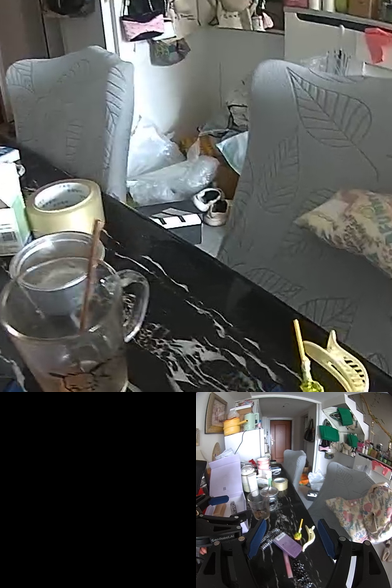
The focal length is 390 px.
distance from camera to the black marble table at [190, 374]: 30 centimeters
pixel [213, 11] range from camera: 222 centimeters
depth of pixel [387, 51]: 119 centimeters
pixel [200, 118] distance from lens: 244 centimeters
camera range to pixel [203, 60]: 227 centimeters
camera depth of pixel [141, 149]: 208 centimeters
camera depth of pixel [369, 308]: 45 centimeters
